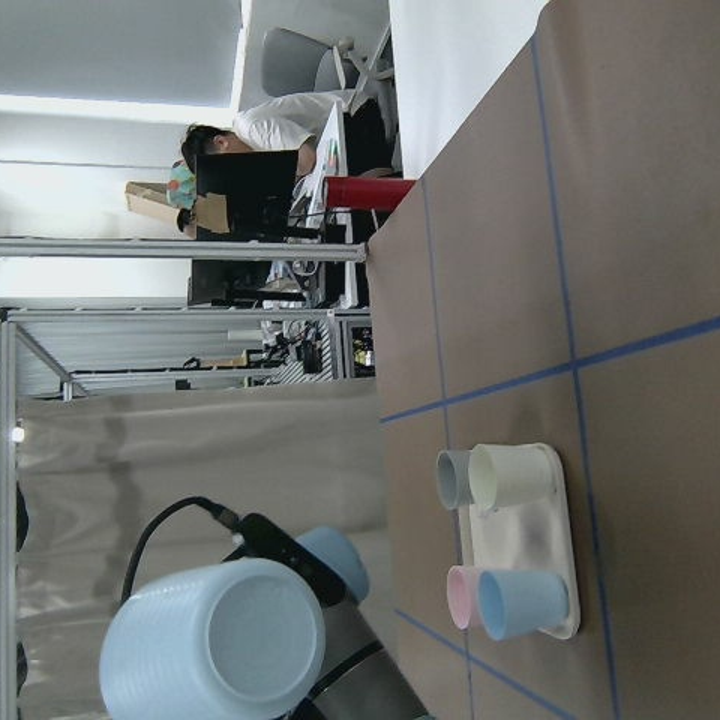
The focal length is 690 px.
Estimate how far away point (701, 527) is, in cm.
58.0
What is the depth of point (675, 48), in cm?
59.2
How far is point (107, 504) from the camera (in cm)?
188.4
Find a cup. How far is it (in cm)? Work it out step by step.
Position in the image: (521, 600)
Opposite edges: (479, 605), (567, 605)
Size in pixels = 567 - 479 = 88 px
Physical size: about 10.1 cm
Depth = focal length * physical size / size in pixels = 690 * 10.1 / 88 = 79.2 cm
